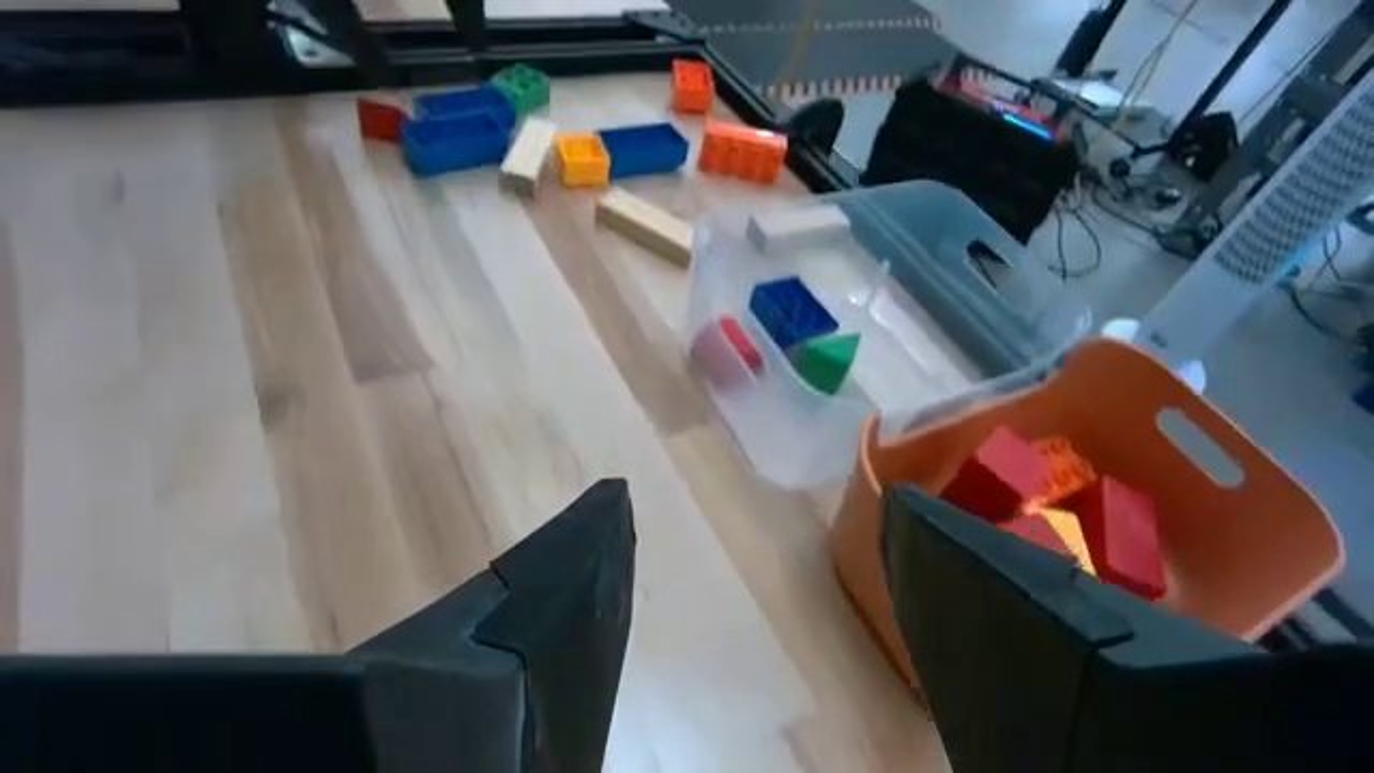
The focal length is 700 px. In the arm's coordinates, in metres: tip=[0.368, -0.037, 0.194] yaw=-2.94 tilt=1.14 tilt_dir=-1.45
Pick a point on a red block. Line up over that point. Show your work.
Red block: at (1003, 473)
Spot straight below the gripper: below the picture
Offset right in the picture: about 0.151 m
Offset up in the picture: about 0.126 m
Picture right, in the arm's axes = (cos(yaw), sin(yaw)) = (cos(-2.94), sin(-2.94)) = (-0.980, -0.200)
Picture up, in the arm's axes = (-sin(yaw), cos(yaw)) = (0.200, -0.980)
Move = offset right * picture right + offset up * picture up = 0.151 * (-0.980, -0.200) + 0.126 * (0.200, -0.980) = (-0.123, -0.154) m
Target = tip + move = (0.368, -0.037) + (-0.123, -0.154) = (0.245, -0.191) m
Distance to move = sqrt((-0.123)^2 + (-0.154)^2) = 0.197 m
Lined up before the move (within 0.02 m)? 0.197 >= 0.02, so no
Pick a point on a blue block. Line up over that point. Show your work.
Blue block: at (795, 318)
Spot straight below the gripper: below the picture
Offset right in the picture: about 0.076 m
Offset up in the picture: about 0.252 m
Picture right, in the arm's axes = (cos(yaw), sin(yaw)) = (cos(-2.94), sin(-2.94)) = (-0.980, -0.200)
Picture up, in the arm's axes = (-sin(yaw), cos(yaw)) = (0.200, -0.980)
Move = offset right * picture right + offset up * picture up = 0.076 * (-0.980, -0.200) + 0.252 * (0.200, -0.980) = (-0.024, -0.262) m
Target = tip + move = (0.368, -0.037) + (-0.024, -0.262) = (0.344, -0.299) m
Distance to move = sqrt((-0.024)^2 + (-0.262)^2) = 0.263 m
Lined up before the move (within 0.02 m)? 0.263 >= 0.02, so no
